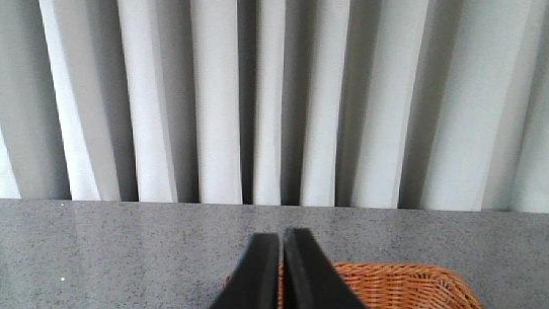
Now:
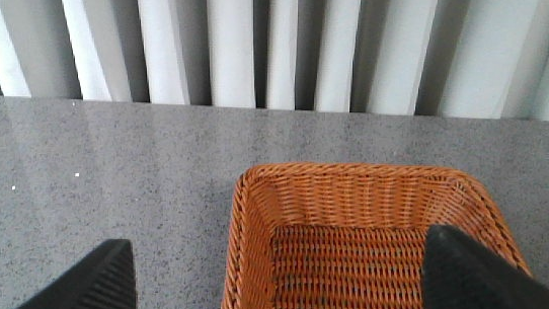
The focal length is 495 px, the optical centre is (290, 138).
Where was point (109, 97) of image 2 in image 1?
[98, 197]
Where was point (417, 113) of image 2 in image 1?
[401, 207]
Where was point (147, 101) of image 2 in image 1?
[135, 200]
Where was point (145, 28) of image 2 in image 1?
[136, 131]
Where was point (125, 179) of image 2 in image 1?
[110, 283]
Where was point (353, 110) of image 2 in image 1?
[337, 204]
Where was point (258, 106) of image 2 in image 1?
[245, 202]
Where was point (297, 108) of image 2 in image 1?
[283, 203]
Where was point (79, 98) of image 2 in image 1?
[68, 199]
